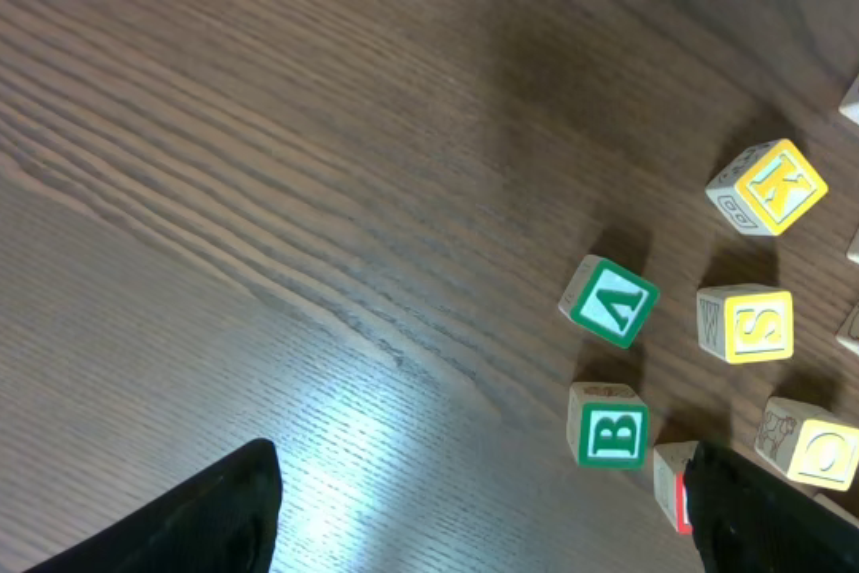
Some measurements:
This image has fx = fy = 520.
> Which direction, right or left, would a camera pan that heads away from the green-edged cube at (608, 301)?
left
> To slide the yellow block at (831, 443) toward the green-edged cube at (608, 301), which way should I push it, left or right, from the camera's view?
left
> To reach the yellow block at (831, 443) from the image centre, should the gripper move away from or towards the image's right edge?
towards
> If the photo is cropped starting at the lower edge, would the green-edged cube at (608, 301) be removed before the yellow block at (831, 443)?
no
